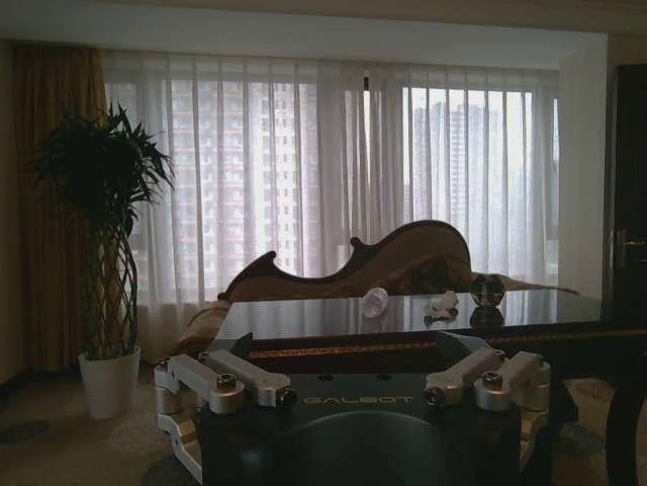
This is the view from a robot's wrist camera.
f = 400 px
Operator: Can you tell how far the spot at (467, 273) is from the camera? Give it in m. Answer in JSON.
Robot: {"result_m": 2.413}
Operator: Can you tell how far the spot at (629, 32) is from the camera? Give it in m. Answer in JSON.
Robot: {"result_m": 2.455}
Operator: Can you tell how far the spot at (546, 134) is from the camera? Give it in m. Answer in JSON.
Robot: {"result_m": 3.417}
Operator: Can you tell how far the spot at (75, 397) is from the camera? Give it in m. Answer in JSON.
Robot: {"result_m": 2.456}
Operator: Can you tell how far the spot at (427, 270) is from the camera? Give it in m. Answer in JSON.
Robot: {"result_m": 2.402}
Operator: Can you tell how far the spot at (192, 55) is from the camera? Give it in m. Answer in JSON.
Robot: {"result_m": 2.922}
